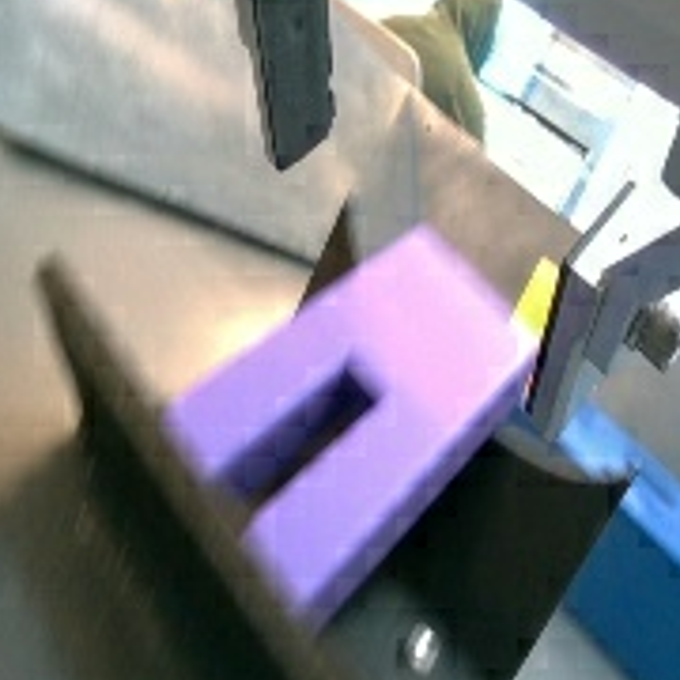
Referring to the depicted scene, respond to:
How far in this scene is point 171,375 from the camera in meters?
0.224

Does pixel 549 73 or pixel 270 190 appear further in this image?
pixel 549 73

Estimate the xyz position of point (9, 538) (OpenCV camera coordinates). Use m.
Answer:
(-0.071, 0.032, 0.131)

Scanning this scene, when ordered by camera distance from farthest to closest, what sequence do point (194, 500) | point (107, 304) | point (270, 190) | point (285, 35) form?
point (270, 190)
point (107, 304)
point (285, 35)
point (194, 500)

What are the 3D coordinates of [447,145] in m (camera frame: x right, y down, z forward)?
(0.125, -0.168, 0.677)

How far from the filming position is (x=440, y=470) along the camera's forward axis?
0.498 feet

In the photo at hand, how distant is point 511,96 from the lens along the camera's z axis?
2699mm

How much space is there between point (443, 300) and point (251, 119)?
0.966 ft

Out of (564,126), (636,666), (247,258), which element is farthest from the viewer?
(564,126)

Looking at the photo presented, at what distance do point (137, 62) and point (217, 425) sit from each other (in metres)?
0.261

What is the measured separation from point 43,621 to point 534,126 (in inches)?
111.44

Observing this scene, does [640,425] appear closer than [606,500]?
No

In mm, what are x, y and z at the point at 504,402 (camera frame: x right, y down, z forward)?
(48, 14, 170)

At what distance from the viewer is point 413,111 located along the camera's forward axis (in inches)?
27.46

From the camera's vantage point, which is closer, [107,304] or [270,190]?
[107,304]

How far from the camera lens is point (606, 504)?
6.39 inches

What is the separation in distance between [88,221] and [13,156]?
1.62 inches

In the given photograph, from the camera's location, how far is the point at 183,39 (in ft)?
1.269

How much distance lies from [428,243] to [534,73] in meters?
2.806

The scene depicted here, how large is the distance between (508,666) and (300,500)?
8.6 centimetres

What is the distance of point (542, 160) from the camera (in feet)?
8.630

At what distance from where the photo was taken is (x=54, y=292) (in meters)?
0.138

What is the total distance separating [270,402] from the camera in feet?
0.495
